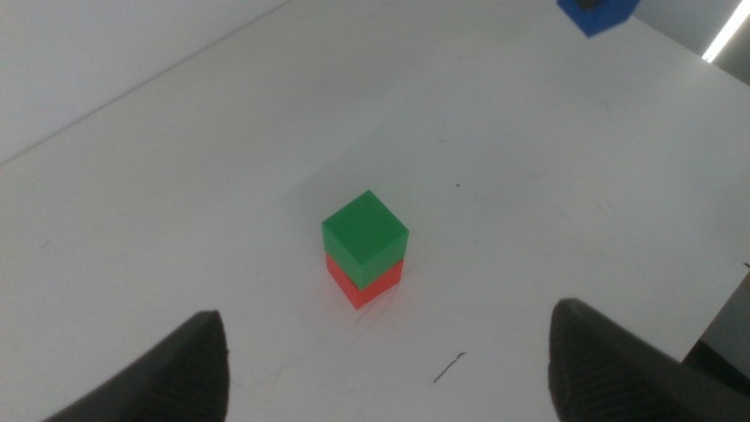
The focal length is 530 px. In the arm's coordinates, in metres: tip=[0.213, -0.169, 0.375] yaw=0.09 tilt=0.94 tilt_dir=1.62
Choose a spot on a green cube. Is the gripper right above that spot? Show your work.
Green cube: at (366, 235)
Going straight down, the gripper lands: below the image
Gap right in the image ≈ -0.001 m
Gap up in the image ≈ 0.170 m
Image right, in the arm's axes = (cos(yaw), sin(yaw)) = (cos(0.09), sin(0.09)) = (0.996, 0.090)
Image up, in the arm's axes = (-sin(yaw), cos(yaw)) = (-0.090, 0.996)
Move = gap right * image right + gap up * image up = -0.001 * (0.996, 0.090) + 0.170 * (-0.090, 0.996) = (-0.016, 0.169) m
New position = tip + move = (0.213, -0.169) + (-0.016, 0.169) = (0.197, 0.000) m
Length of the move = sqrt((-0.016)^2 + 0.169^2) = 0.170 m
Lined up (within 0.02 m)? 0.170 >= 0.02, so no
